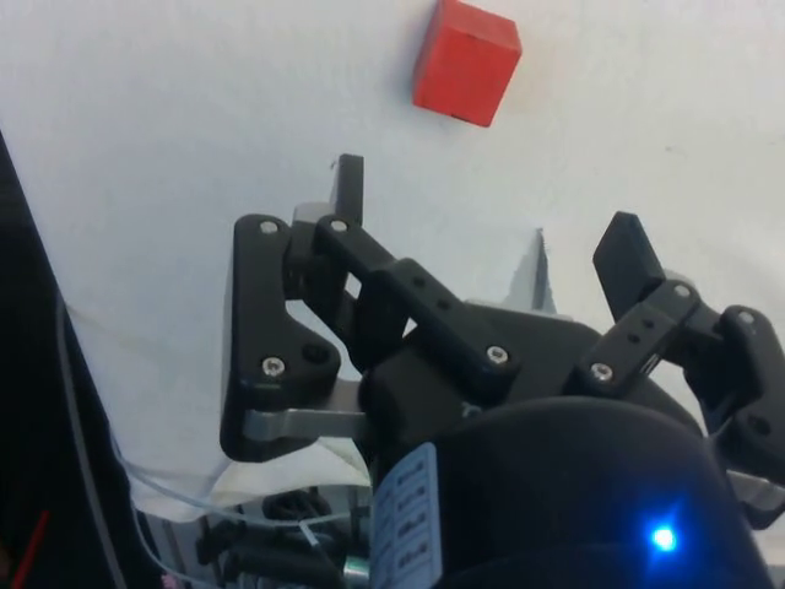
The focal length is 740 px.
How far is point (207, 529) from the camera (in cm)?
80.0
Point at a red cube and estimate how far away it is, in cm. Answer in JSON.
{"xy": [465, 63], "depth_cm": 42.3}
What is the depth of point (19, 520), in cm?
96.2
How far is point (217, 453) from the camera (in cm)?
72.0
